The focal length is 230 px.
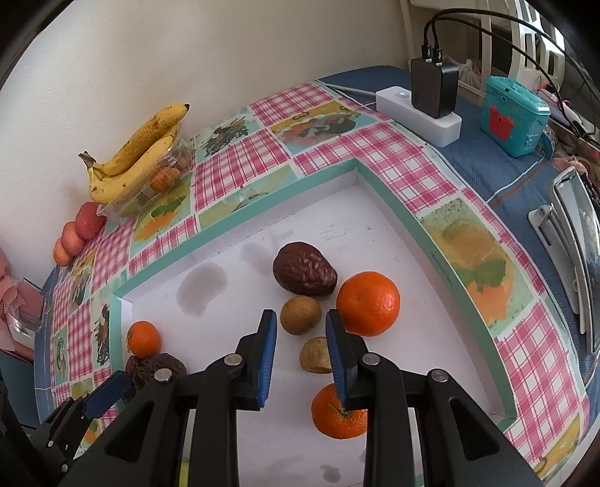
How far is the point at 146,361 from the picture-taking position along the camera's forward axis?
15.5 centimetres

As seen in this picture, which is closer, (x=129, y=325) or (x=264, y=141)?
(x=129, y=325)

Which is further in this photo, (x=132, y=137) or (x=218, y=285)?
(x=132, y=137)

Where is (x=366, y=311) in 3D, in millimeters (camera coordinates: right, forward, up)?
(37, 119, -29)

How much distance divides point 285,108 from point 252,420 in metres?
0.406

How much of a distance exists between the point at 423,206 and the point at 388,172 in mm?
49

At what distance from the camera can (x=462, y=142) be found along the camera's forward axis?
196mm

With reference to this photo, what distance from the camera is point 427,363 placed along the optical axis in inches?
4.75

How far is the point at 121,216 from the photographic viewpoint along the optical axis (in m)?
0.290

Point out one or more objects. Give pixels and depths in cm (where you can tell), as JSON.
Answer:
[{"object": "black charger", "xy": [433, 86], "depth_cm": 15.5}, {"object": "brown longan", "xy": [300, 315], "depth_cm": 14.2}, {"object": "smaller tangerine", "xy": [338, 416], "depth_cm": 9.9}, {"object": "large tangerine", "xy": [368, 304], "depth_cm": 12.0}, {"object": "teal box", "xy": [514, 116]}, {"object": "white power strip", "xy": [407, 115], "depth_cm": 21.3}]

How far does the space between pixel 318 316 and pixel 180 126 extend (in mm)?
349

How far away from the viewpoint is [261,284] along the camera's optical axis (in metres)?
0.181

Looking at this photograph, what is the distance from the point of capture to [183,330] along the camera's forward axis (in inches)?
7.12

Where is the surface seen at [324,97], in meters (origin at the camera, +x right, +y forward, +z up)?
(0.042, 0.309, 0.261)

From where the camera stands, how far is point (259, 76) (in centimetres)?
33.2

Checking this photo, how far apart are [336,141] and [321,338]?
20.5 centimetres

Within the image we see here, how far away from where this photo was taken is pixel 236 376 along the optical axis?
0.068m

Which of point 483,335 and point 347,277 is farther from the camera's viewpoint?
point 347,277
